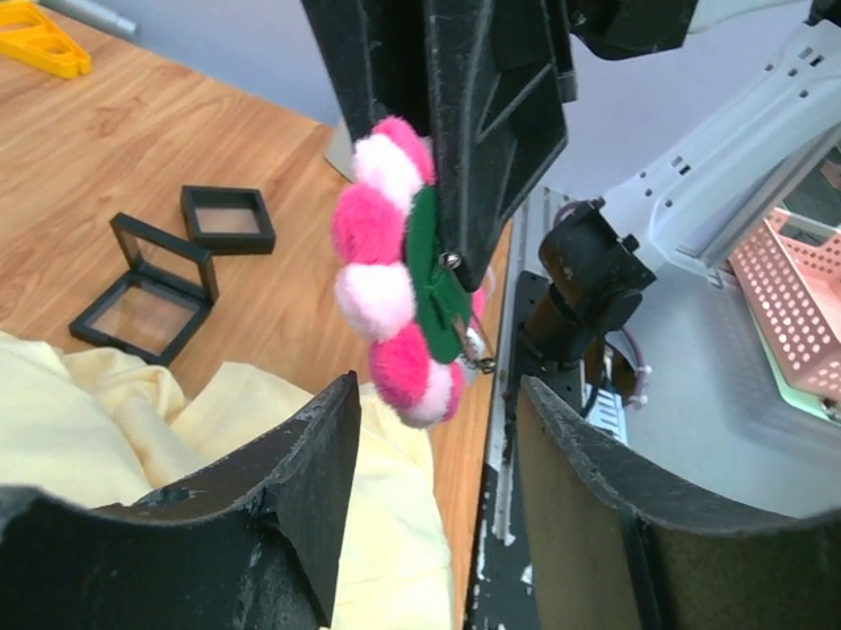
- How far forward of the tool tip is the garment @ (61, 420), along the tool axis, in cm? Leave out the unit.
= 4.1
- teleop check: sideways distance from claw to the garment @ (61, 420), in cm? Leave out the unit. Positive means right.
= -16.9
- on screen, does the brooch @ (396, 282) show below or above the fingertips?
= above
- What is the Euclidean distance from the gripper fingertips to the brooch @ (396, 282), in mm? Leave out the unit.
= 49
